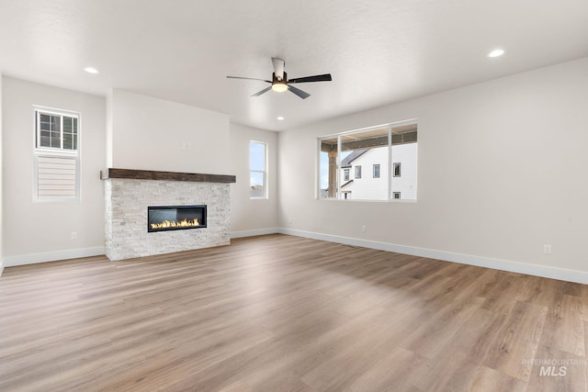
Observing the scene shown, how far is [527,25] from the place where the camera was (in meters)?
2.89

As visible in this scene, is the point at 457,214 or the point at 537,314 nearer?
the point at 537,314

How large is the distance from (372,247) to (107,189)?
5.40 metres

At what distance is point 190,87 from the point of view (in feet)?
15.5

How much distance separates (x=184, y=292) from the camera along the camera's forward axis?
3234 mm

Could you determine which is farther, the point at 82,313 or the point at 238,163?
the point at 238,163

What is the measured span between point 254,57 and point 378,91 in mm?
2349

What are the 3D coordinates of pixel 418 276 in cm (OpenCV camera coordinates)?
(179, 116, 387)

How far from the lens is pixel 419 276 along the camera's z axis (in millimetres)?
3869

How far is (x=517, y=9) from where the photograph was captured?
8.69 feet

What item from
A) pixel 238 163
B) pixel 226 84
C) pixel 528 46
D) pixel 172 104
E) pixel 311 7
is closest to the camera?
pixel 311 7

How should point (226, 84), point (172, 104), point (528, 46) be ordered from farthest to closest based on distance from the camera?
point (172, 104) > point (226, 84) > point (528, 46)

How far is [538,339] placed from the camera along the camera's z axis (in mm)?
2230

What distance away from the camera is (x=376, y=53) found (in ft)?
11.5

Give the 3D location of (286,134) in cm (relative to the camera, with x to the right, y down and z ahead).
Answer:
(-23, -179, 782)

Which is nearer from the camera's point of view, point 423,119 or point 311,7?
point 311,7

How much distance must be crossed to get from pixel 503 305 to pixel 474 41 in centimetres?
303

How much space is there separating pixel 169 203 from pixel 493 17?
5612mm

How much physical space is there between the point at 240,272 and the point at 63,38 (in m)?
3.67

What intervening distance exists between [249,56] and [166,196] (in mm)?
3230

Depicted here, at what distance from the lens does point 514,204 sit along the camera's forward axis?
4129 mm

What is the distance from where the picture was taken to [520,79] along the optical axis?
406cm

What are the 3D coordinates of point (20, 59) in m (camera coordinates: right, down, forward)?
(-3.73, -1.87, 3.67)
